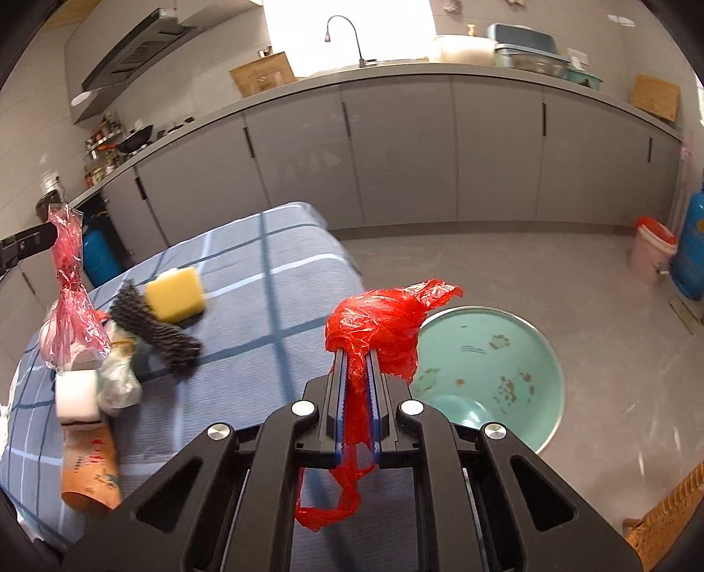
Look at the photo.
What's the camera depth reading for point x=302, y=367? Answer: 201 millimeters, roughly.
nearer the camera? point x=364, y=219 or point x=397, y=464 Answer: Point x=397, y=464, by the look of it.
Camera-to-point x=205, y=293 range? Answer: That's 309 millimeters.
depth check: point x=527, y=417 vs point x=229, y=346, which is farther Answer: It would be point x=527, y=417.
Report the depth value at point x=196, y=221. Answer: Somewhere near 1309 millimeters.
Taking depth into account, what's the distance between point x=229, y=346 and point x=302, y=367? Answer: About 83 millimeters apart.
